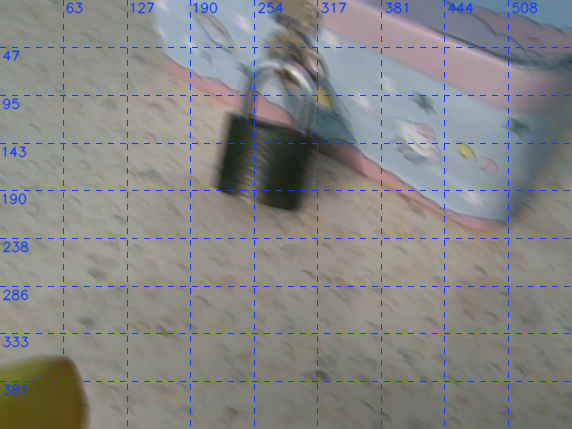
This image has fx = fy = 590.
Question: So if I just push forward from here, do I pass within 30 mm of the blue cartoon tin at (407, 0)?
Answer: No

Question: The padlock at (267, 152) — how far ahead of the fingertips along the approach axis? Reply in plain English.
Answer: Looking down the gripper's axis, the fingertips are behind the padlock at (267, 152) by 113 mm.

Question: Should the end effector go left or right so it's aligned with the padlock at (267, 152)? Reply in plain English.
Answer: The lateral correction needed for the padlock at (267, 152) is to the left.

